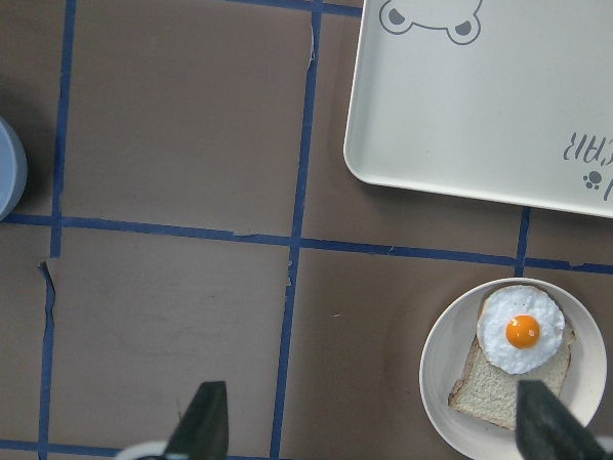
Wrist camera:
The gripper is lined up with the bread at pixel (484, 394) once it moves 15 cm right and 16 cm down.
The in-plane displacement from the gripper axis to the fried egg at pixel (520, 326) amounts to 18 cm right and 8 cm down.
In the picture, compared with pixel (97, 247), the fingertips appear lower.
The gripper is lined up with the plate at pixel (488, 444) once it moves 15 cm right and 22 cm down.
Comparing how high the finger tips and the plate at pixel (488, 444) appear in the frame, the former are higher.
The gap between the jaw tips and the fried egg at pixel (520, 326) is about 37 cm.
